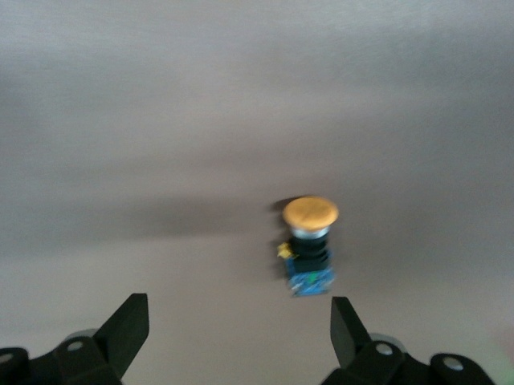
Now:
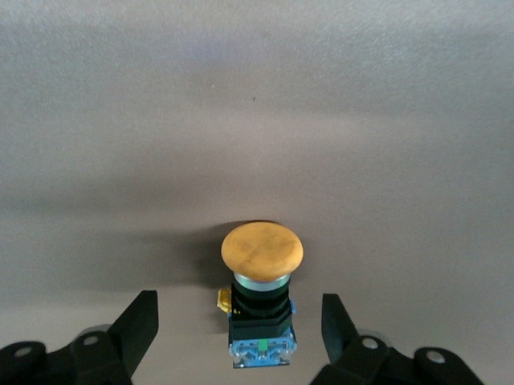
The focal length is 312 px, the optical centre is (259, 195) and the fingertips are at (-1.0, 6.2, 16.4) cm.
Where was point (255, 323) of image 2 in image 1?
[306, 262]
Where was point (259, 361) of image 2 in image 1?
[309, 291]
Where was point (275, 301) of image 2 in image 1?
[319, 245]
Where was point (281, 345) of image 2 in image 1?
[323, 277]
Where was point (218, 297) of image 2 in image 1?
[276, 251]
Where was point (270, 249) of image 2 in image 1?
[315, 212]
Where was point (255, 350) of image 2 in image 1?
[306, 282]
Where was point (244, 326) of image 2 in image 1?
[299, 264]
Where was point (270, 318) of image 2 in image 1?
[316, 257]
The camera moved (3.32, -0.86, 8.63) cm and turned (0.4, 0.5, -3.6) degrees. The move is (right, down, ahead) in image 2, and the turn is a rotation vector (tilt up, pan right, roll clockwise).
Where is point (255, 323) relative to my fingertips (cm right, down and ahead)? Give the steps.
In image 1: (306, 262)
Lens distortion: small
Corrected for the turn = (306, 262) rotated by (-0.4, -0.5, 3.6) degrees = (299, 267)
Parallax in y = 267 − 323 = -56 px
Pixels from centre = 267 − 195 = 72 px
Depth = (focal length × move down − pixels from centre × move ahead) ÷ parallax = (312 × (-0.86) − 72 × 8.63) ÷ (-56) = (-268.32 − 621.36) ÷ (-56) = -889.68 ÷ (-56) = 15.9 cm
Right of the camera = (x − centre x) × depth ÷ focal length = (255 − 259) × 15.9 ÷ 312 = -0.2 cm
Down from the camera = (y − centre y) × depth ÷ focal length = (323 − 195) × 15.9 ÷ 312 = 6.5 cm
From the fingertips = (right, down, depth) − fingertips = (-0.2, 6.5, 15.9) − (-1.0, 6.2, 16.4) = (0.8, 0.3, -0.5) cm
Is that point where the fingertips would close? yes
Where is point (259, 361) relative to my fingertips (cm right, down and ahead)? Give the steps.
In image 1: (309, 291)
Lens distortion: small
Corrected for the turn = (309, 291) rotated by (-0.4, -0.5, 3.6) degrees = (300, 296)
Parallax in y = 296 − 361 = -65 px
Pixels from centre = 296 − 195 = 101 px
Depth = (focal length × move down − pixels from centre × move ahead) ÷ parallax = (312 × (-0.86) − 101 × 8.63) ÷ (-65) = (-268.32 − 871.63) ÷ (-65) = -1139.95 ÷ (-65) = 17.5 cm
Right of the camera = (x − centre x) × depth ÷ focal length = (259 − 259) × 17.5 ÷ 312 = 0.0 cm
Down from the camera = (y − centre y) × depth ÷ focal length = (361 − 195) × 17.5 ÷ 312 = 9.3 cm
From the fingertips = (right, down, depth) − fingertips = (0.0, 9.3, 17.5) − (-1.0, 6.2, 16.4) = (1.0, 3.1, 1.1) cm
Is that point where the fingertips would close? no
